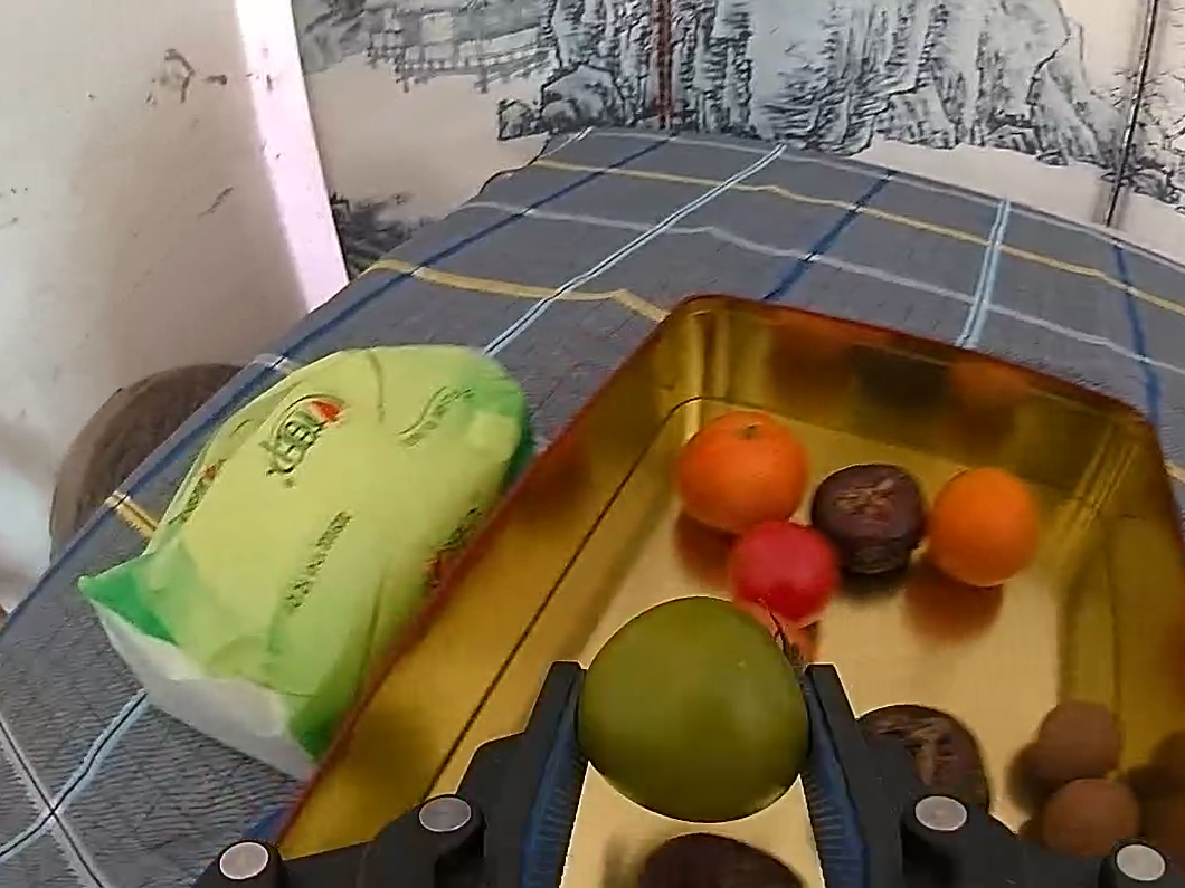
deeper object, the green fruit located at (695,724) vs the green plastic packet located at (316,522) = green plastic packet
